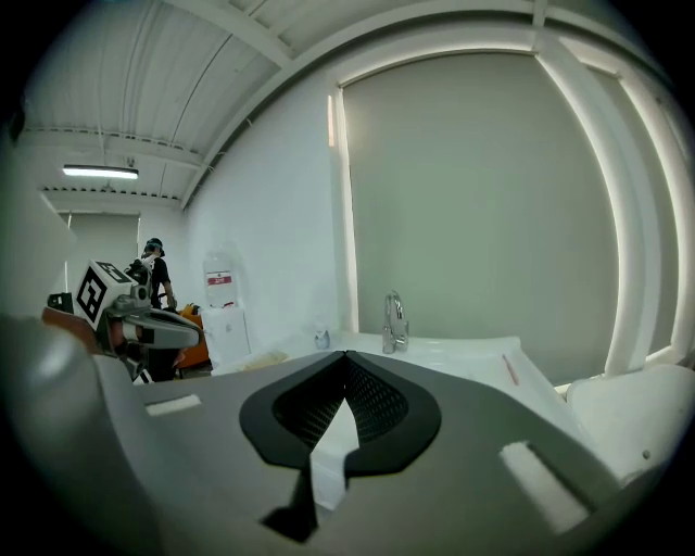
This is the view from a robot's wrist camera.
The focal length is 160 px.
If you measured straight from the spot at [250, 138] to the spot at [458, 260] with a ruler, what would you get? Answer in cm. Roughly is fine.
198 cm
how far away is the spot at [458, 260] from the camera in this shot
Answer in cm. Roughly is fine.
63 cm
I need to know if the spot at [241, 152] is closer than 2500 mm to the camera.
yes
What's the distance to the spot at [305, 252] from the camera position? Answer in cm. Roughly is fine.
84 cm
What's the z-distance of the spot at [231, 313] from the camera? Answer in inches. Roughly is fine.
45 in
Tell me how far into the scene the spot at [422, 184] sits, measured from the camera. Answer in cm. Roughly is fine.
68 cm
